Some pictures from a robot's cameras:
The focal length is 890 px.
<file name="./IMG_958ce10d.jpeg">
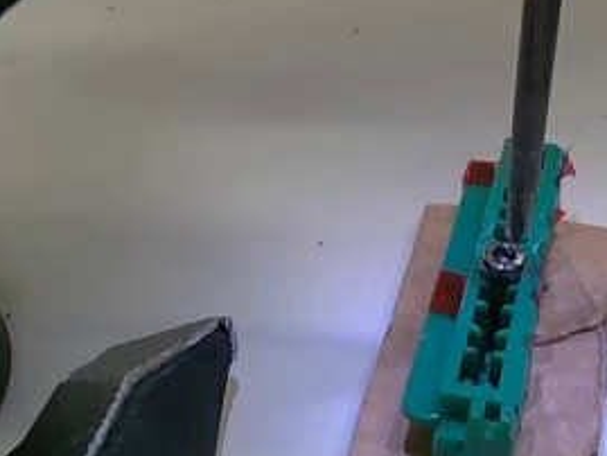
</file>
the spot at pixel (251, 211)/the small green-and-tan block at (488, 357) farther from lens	The spot at pixel (251, 211).
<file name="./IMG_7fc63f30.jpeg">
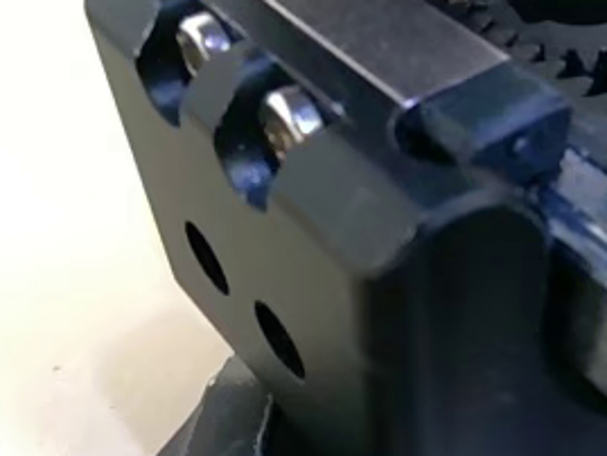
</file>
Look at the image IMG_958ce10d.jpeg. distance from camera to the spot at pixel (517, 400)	0.085 meters.
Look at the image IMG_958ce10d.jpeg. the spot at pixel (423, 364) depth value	0.094 meters.
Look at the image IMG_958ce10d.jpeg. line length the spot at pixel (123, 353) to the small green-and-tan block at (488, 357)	0.038 meters.
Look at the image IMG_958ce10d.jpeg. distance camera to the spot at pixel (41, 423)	0.078 meters.
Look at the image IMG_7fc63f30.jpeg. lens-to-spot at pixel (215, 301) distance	0.070 meters.
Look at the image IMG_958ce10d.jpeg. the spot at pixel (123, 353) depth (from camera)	0.093 meters.
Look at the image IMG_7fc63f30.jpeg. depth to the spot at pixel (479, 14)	0.066 meters.
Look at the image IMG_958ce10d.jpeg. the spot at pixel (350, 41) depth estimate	0.162 meters.
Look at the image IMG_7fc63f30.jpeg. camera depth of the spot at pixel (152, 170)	0.072 meters.
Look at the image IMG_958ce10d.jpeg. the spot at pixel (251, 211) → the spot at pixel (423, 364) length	0.045 meters.
